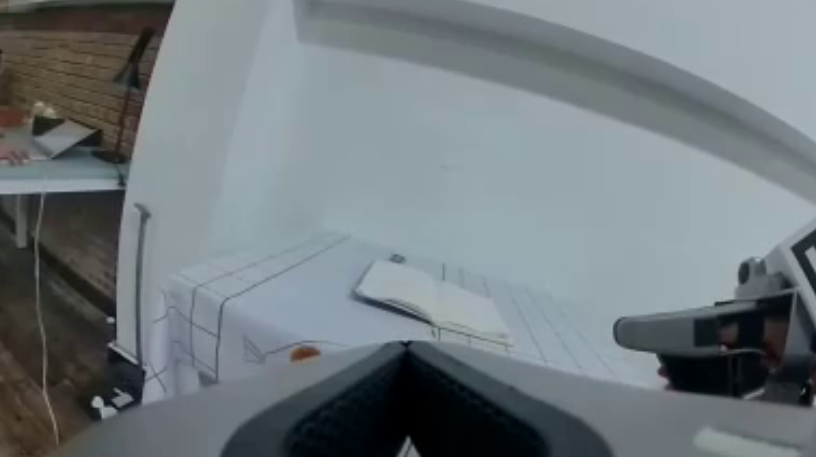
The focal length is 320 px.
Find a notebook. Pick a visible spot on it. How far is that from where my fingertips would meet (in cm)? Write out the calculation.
Where the fingertips would meet: at (433, 338), depth ~ 11.0 cm
Notebook: at (432, 300), depth ~ 61.9 cm
Ahead = object depth - fingertip depth = 61.9 - 11.0 = 50.9 cm
Right of the fingertips ~ 3.5 cm
Down from the fingertips ~ 16.6 cm
Straight-line distance = sqrt(ahead**2 + right**2 + down**2) = sqrt(50.9**2 + 3.5**2 + 16.6**2) = 53.7 cm
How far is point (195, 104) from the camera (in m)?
0.848
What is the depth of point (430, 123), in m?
0.968
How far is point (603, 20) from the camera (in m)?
0.753
